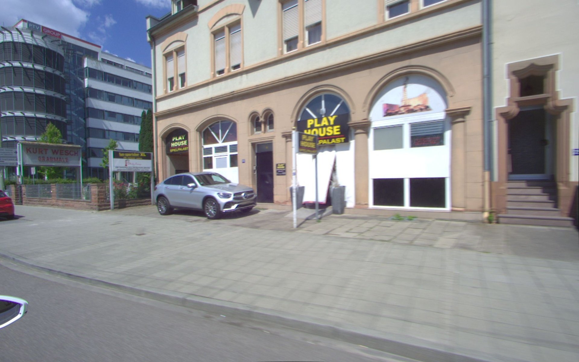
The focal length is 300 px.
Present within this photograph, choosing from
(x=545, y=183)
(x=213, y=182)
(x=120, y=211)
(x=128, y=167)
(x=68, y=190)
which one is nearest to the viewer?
(x=545, y=183)

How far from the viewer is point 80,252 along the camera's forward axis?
6347mm

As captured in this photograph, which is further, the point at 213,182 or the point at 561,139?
the point at 213,182

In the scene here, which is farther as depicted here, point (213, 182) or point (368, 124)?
point (213, 182)

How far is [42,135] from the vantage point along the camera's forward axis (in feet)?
125

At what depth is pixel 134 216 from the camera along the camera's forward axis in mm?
11959

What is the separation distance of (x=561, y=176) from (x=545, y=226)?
1225 millimetres

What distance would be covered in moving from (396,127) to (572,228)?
15.8 ft

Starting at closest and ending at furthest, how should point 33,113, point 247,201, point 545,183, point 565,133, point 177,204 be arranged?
point 565,133 < point 545,183 < point 247,201 < point 177,204 < point 33,113

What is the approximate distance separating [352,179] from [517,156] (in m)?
4.85

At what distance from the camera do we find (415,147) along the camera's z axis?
9.03 m

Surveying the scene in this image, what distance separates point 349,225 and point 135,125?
56.1 meters

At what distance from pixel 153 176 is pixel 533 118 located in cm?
1664

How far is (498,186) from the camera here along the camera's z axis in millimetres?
7593

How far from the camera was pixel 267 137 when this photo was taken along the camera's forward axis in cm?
1206

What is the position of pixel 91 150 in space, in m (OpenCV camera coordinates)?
(-32.26, -5.54, 48.09)

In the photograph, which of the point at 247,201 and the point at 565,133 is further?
the point at 247,201

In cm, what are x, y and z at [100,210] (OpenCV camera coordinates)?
(-928, 114, 1452)

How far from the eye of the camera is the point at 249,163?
1272cm

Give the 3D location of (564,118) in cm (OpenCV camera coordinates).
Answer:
(642, -153, 691)

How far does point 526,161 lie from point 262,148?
9105 millimetres

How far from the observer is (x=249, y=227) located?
8.59 metres

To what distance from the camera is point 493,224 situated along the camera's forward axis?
24.7 ft
